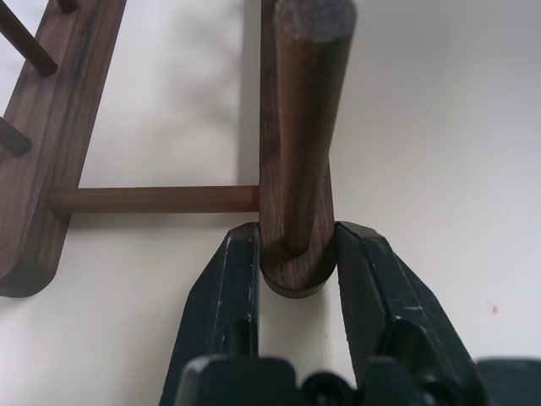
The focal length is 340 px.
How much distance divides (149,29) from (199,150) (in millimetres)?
82

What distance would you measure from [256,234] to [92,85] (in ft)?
0.385

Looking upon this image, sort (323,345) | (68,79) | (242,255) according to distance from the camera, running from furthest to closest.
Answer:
(68,79), (323,345), (242,255)

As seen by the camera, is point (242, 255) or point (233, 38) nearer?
point (242, 255)

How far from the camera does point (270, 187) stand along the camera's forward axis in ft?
0.353

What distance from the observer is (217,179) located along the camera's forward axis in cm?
13.2

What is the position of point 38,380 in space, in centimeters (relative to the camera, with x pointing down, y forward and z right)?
(5.6, 10.6, -7.3)

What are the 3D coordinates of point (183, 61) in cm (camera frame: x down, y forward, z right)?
(-6.9, 16.0, -4.0)

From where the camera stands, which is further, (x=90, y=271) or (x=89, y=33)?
(x=89, y=33)

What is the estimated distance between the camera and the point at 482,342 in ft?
0.332

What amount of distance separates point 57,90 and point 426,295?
0.156 m

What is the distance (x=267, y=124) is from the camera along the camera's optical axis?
11.9cm

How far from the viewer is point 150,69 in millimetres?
160

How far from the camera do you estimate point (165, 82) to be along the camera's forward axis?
156mm

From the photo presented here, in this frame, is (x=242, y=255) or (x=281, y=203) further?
(x=281, y=203)

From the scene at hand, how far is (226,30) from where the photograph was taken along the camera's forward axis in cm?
16.5

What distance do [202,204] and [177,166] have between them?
0.099 feet

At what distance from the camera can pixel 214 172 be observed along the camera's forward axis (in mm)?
133

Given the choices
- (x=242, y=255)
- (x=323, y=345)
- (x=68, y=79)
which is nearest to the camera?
(x=242, y=255)

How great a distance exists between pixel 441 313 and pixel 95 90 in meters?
0.161

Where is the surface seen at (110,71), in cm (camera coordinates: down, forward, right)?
(-6.5, 16.2, -7.7)

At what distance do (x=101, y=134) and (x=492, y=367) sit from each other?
0.155m

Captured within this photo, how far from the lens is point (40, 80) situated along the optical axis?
14.2 cm
